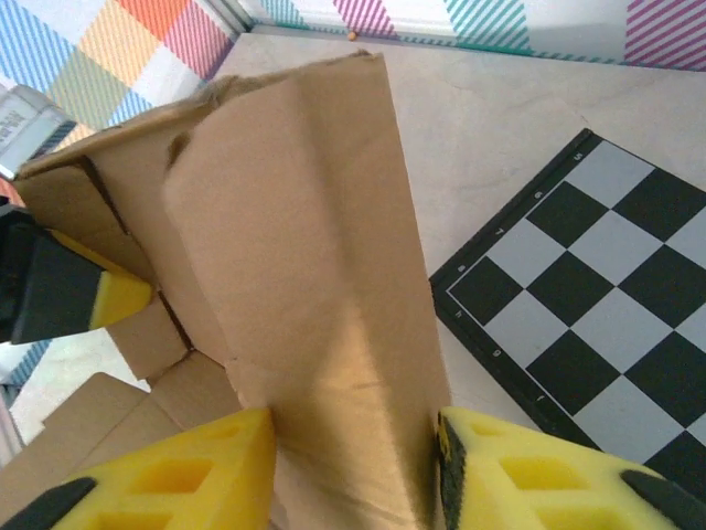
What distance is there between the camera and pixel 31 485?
0.770 feet

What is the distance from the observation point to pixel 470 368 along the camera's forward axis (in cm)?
34.6

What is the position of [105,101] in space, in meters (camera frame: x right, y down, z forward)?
(-0.369, -0.252, 0.653)

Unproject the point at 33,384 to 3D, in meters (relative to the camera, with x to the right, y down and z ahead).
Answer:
(-0.477, 0.179, 0.651)

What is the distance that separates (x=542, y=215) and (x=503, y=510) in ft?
0.979

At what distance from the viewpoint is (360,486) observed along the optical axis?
0.086 meters

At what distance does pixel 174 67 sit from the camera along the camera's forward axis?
70.5cm

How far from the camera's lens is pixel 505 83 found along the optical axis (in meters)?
0.422

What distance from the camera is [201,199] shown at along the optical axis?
71mm

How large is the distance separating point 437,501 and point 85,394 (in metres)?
0.253

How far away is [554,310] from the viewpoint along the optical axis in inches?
11.51

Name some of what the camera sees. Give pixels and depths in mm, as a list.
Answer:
- box (297,221): 65 mm

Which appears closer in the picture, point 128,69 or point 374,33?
point 374,33

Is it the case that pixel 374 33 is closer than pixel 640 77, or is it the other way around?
pixel 640 77

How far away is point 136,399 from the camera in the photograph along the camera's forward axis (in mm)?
261

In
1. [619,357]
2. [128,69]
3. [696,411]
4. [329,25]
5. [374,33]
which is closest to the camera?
[696,411]

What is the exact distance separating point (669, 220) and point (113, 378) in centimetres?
36.9

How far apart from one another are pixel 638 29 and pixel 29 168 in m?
0.439
